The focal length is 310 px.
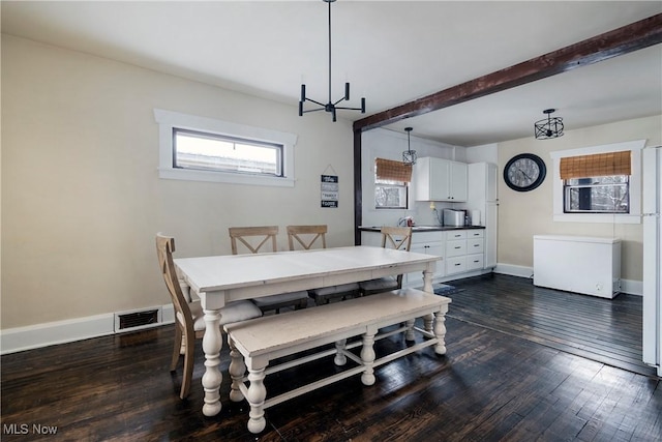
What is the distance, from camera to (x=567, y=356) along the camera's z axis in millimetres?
2416

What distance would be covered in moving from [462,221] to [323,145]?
3125 millimetres

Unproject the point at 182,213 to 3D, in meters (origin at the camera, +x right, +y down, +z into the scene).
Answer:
(-1.53, -0.07, 3.16)

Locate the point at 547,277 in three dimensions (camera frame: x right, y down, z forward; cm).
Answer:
(324, 85, 458)

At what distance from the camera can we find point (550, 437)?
1.55 meters

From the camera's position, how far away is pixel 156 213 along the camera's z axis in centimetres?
303

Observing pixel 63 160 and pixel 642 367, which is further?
pixel 63 160

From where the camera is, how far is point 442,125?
4754 mm

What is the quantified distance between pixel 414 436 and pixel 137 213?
291 centimetres

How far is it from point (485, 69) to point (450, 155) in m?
3.30

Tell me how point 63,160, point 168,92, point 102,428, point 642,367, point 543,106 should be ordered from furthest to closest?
point 543,106 > point 168,92 > point 63,160 > point 642,367 > point 102,428

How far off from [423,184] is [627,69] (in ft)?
9.23

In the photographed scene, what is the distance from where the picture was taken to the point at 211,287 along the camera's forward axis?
162 cm

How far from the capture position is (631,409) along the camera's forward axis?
69.9 inches

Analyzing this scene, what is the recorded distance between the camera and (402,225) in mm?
5176

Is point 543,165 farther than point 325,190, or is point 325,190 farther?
point 543,165

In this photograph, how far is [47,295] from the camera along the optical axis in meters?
2.59

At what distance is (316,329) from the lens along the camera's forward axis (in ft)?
5.87

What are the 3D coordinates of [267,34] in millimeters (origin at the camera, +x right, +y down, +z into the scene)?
(-493, -1443, 2373)

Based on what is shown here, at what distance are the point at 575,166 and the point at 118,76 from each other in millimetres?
6097

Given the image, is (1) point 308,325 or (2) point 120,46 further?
(2) point 120,46

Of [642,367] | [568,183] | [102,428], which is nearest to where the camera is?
[102,428]

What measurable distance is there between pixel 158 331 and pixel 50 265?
105 centimetres
